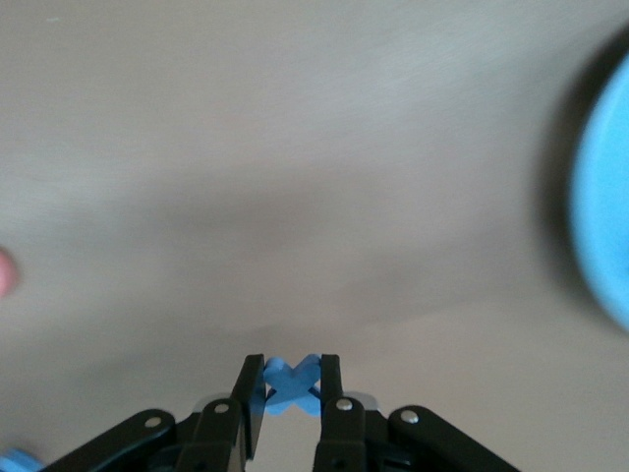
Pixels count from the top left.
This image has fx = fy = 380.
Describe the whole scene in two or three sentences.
A black two-fingered gripper reaches in from the bottom edge and holds a small blue X-shaped piece above a plain greyish surface. A large rounded light blue object is cut off by the right edge, and a small pink object peeks in at the left edge. Another bit of blue shows in the bottom left corner.
In the actual world, the surface at (306, 171) is how far from the blue x-shaped letter at (291, 383)? (in mm)
107 mm.
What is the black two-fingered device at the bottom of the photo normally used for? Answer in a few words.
Gripping and picking up objects.
Estimate the camera's range to the blue x-shaped letter at (291, 383). (in mm)
151 mm.
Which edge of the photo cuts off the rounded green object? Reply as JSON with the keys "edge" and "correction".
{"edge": "right", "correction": "The rounded object is light blue, not green."}
From this vantage point, how far off is the surface at (576, 299)? (in mm)
222 mm.
